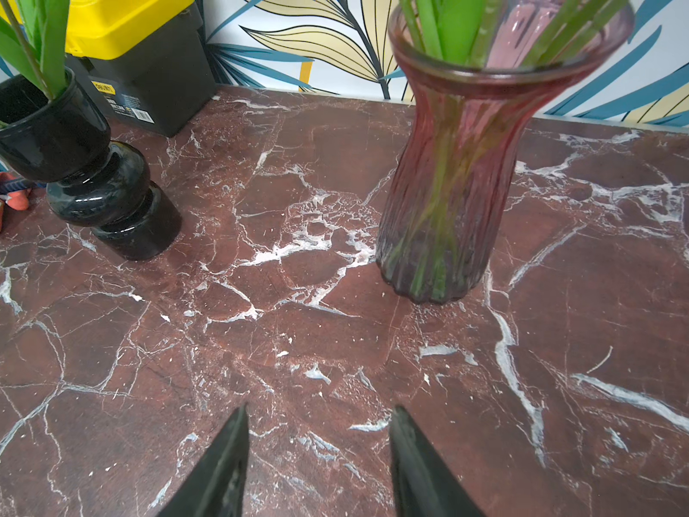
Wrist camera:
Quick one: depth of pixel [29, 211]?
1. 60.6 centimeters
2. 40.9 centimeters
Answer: 2
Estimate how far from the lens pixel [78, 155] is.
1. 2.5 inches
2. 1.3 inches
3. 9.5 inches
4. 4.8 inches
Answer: 3
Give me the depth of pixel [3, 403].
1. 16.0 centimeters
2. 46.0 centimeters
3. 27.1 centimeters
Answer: 3
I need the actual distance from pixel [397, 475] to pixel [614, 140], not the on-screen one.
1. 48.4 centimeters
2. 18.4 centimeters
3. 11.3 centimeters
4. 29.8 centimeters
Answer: 1
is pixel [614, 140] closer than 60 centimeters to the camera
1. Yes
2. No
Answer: 1
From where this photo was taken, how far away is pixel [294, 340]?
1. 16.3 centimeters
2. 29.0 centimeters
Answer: 2
